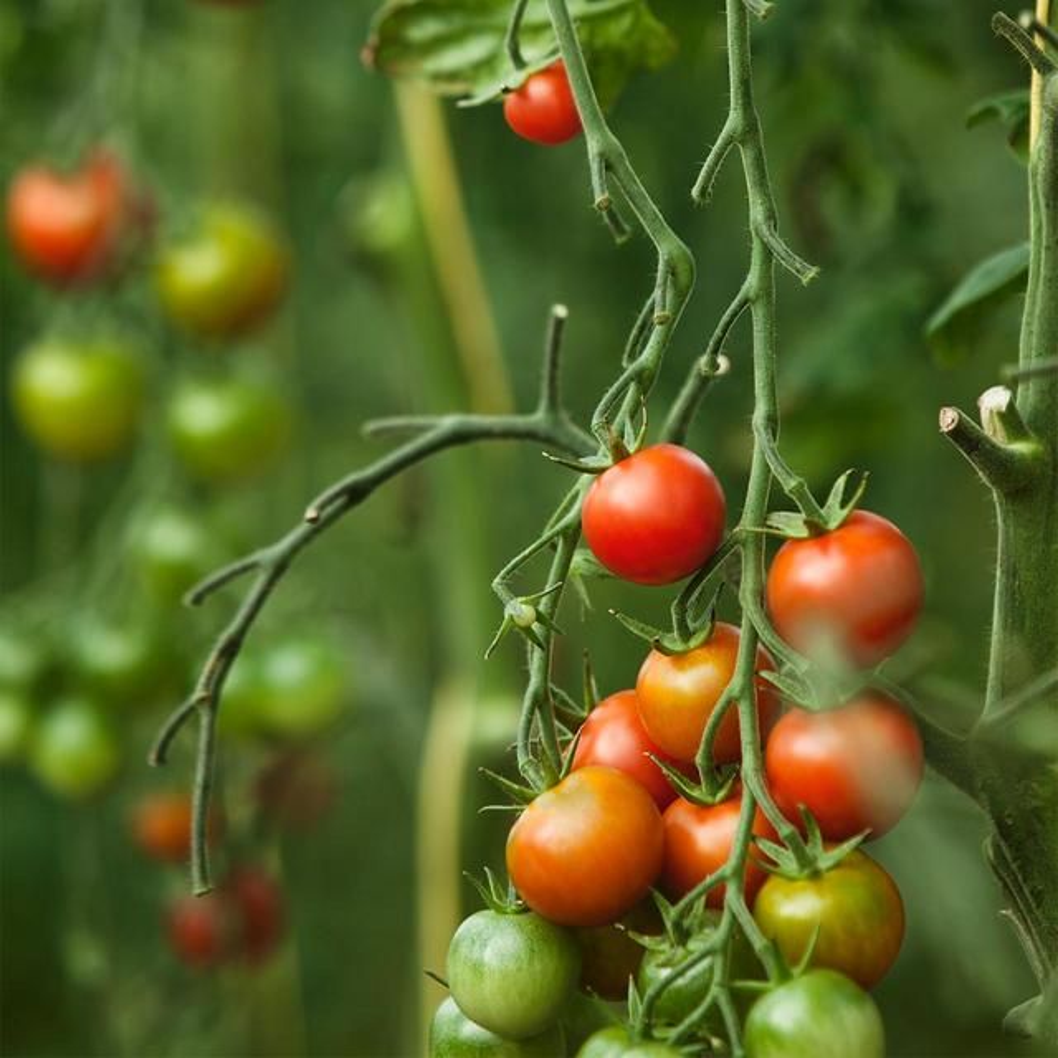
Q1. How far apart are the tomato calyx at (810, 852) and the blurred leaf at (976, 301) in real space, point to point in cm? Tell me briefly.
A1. 20.0cm or so.

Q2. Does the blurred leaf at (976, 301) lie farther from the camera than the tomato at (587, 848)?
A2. yes

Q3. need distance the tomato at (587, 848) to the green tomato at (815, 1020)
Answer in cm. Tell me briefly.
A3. Estimated: 6.2cm.

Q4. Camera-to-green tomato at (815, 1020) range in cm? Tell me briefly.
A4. About 52.0cm from the camera.

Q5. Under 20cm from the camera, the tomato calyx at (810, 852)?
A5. no

